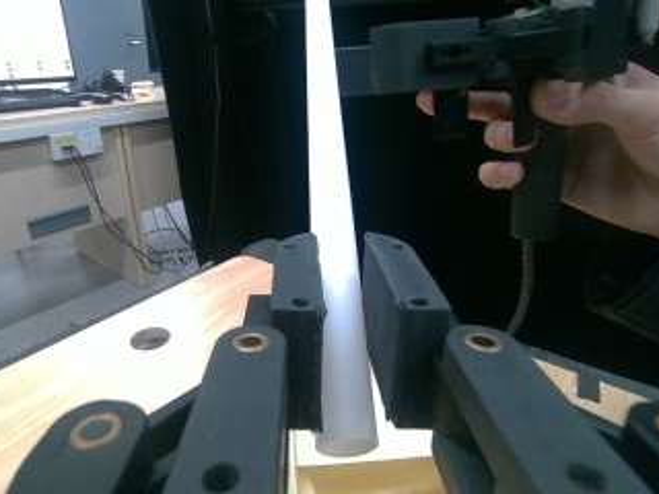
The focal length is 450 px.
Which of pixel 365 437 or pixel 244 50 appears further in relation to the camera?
pixel 244 50

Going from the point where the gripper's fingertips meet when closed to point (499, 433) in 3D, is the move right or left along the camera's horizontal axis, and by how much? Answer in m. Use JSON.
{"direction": "right", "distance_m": 0.019}

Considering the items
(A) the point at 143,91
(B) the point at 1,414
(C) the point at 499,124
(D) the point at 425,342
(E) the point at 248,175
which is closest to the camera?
(D) the point at 425,342

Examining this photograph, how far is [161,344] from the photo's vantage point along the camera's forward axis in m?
0.53

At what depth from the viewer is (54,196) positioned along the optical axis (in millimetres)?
1427

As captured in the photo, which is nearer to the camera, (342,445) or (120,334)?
(342,445)

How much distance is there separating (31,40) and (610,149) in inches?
74.84

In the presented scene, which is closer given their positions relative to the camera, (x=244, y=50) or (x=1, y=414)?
(x=1, y=414)

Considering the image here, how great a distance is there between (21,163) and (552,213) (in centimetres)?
152.6

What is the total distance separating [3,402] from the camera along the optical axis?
0.44m

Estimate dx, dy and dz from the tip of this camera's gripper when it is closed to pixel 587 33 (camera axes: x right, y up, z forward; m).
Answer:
(0.107, 0.097, 0.081)

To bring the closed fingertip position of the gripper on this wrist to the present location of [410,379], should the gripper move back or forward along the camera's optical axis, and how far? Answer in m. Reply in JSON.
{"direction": "back", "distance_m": 0.034}

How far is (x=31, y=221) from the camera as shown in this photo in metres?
1.39

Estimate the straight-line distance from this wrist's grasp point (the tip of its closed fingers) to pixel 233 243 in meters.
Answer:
1.63

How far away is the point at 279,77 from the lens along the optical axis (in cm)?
135.9

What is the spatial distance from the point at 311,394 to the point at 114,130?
66.47 inches

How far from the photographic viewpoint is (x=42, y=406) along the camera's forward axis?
43.5 centimetres

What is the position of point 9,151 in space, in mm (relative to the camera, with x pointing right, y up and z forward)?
(-978, 293, 1282)

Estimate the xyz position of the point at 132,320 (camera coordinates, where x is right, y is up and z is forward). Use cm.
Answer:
(-26.4, -9.8, 58.0)

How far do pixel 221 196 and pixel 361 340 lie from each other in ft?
5.08

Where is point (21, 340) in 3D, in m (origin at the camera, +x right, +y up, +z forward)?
(-1.050, -0.321, 1.435)

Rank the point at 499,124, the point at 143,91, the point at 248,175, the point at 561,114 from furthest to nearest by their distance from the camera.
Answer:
the point at 143,91
the point at 248,175
the point at 499,124
the point at 561,114

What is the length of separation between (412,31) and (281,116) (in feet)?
4.24

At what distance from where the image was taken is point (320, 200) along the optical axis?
0.12m

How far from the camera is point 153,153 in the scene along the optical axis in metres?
1.66

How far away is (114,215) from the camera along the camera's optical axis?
1.61 m

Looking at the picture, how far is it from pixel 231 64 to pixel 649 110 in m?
1.37
